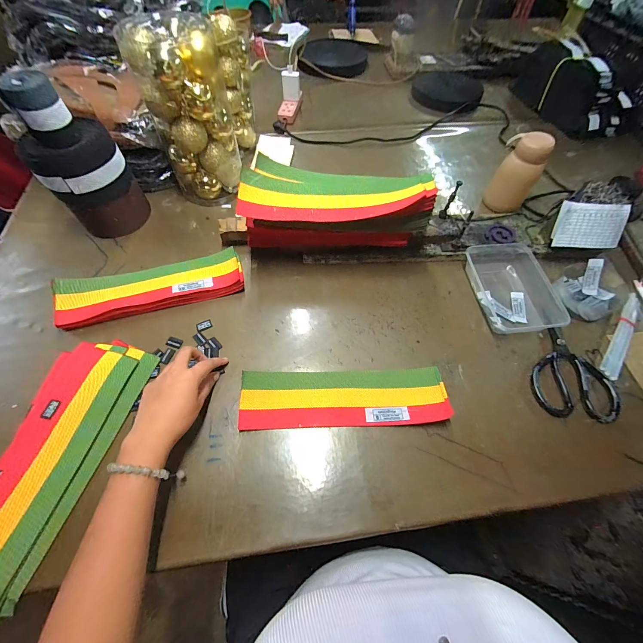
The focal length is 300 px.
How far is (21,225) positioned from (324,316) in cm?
61.4

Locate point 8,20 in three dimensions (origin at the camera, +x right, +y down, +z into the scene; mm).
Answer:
(-587, -565, 562)

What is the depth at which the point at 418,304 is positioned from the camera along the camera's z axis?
0.520 meters

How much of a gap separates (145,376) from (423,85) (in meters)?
1.156

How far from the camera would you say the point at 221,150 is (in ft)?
1.883

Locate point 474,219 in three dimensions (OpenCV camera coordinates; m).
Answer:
(0.315, -0.210, 0.615)

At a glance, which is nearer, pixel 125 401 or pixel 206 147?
pixel 125 401

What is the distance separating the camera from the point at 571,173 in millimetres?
811

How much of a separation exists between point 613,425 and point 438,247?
14.51 inches

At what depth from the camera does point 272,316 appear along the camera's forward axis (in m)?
0.499

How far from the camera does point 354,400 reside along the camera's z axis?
43.0cm

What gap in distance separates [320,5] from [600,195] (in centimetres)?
230.4

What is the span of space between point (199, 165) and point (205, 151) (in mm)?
32

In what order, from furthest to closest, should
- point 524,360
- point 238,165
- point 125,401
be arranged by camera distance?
point 238,165, point 524,360, point 125,401

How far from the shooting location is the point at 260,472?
1.255 feet

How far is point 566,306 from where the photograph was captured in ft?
1.667

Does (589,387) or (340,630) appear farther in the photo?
(589,387)

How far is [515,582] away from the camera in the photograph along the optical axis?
2.601 feet

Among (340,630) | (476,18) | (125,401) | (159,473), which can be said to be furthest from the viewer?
(476,18)

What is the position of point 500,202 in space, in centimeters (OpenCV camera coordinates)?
(37.0, -24.6, 62.0)

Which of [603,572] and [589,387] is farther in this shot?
[603,572]

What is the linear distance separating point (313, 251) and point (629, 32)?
1.107 meters

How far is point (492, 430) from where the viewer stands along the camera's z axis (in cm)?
41.5
